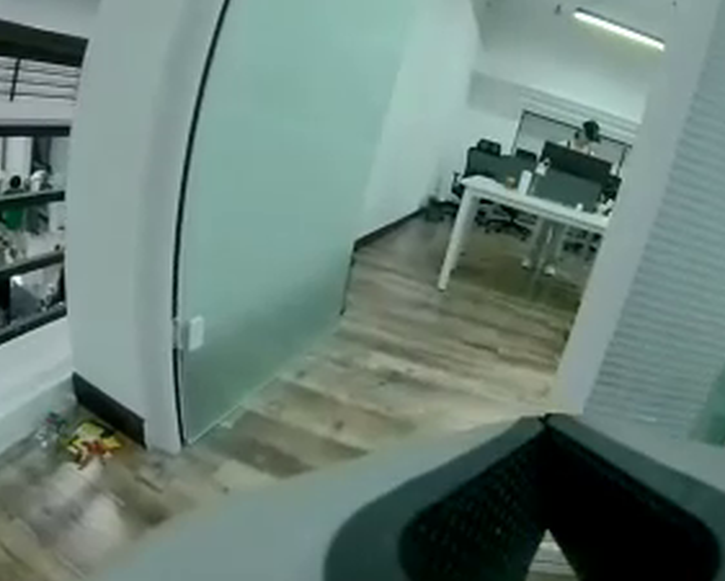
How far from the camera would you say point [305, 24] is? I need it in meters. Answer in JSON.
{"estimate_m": 0.960}
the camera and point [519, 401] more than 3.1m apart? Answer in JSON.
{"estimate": false}
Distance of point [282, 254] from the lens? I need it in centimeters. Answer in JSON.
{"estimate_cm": 133.7}
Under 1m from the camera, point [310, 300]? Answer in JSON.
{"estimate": false}
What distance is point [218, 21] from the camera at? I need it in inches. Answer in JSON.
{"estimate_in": 29.8}
